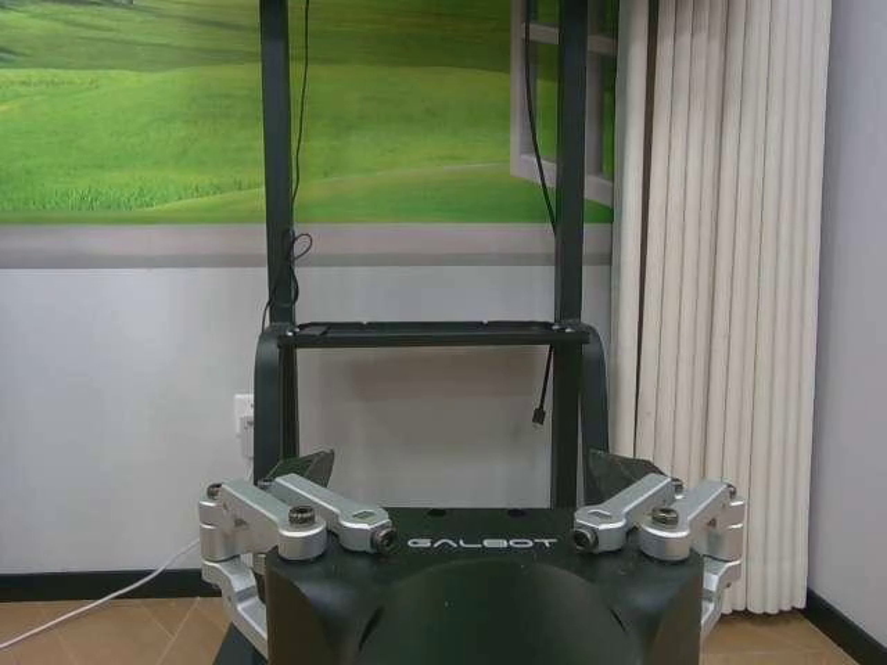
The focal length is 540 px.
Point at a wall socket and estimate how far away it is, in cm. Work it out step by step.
Pixel: (241, 416)
Edges: (244, 394), (244, 456)
Size in pixels = 456 - 394 = 62 px
Actual size ≈ 12.8 cm
Depth = focal length * actual size / size in pixels = 540 * 12.8 / 62 = 111.5 cm
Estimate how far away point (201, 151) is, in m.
1.029
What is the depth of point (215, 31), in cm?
100.5
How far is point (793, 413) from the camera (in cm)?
101.0
